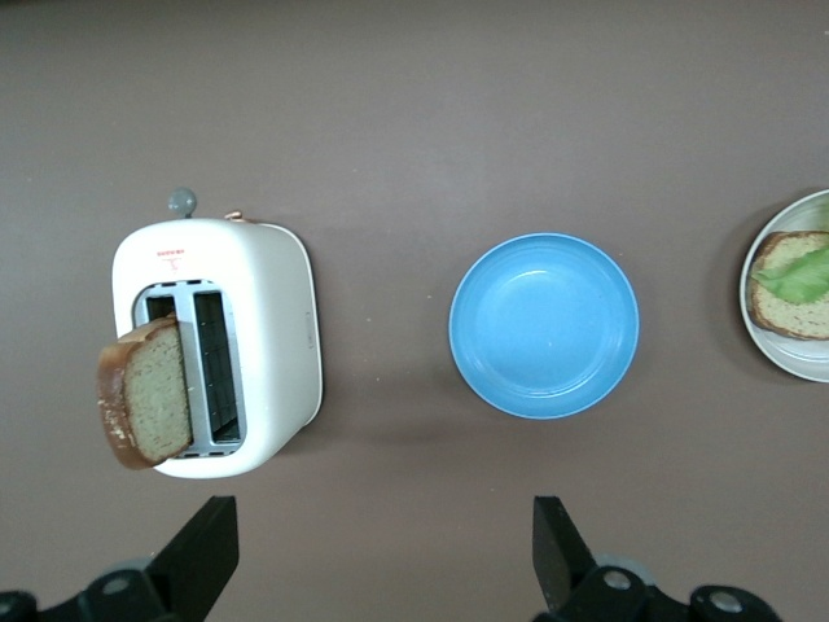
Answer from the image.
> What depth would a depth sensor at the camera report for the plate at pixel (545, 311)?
54.1 centimeters
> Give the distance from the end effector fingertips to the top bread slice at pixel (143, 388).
27.8 centimeters
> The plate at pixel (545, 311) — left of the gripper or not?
No
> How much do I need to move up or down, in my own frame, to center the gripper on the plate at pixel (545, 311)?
Up: 3.4 centimeters
